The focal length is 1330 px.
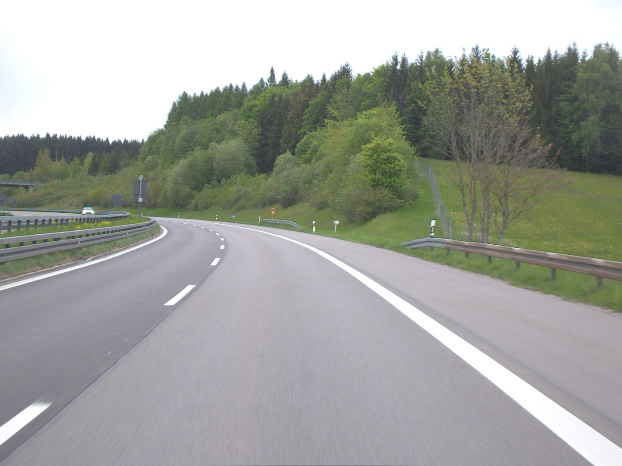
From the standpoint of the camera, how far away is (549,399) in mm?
11007

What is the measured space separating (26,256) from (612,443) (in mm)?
25882

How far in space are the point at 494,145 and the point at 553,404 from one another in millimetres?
51481

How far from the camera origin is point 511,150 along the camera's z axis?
61.7 metres

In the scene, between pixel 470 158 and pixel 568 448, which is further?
pixel 470 158

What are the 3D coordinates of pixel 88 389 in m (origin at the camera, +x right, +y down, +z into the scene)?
(-1.91, 1.34, 11.44)

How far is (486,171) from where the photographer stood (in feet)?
205

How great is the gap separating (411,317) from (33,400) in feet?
30.6

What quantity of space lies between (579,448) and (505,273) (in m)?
24.1

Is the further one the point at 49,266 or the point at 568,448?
the point at 49,266

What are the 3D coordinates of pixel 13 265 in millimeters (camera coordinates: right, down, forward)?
(-6985, 753, 31266)

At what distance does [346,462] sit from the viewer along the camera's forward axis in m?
8.19

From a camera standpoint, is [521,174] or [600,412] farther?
[521,174]

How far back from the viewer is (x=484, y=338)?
16334mm

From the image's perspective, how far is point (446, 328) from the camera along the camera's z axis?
17826 millimetres

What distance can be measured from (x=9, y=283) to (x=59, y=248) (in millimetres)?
9084

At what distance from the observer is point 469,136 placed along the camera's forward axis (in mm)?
61711

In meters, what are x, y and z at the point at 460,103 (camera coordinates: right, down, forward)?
(6.94, -6.00, 61.88)

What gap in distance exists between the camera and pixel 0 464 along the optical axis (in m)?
8.00

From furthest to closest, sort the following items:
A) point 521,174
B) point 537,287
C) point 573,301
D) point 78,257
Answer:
point 521,174 → point 78,257 → point 537,287 → point 573,301

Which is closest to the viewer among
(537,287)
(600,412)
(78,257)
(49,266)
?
(600,412)

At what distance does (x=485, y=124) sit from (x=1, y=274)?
121 ft

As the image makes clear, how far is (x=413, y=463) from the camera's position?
27.0 feet
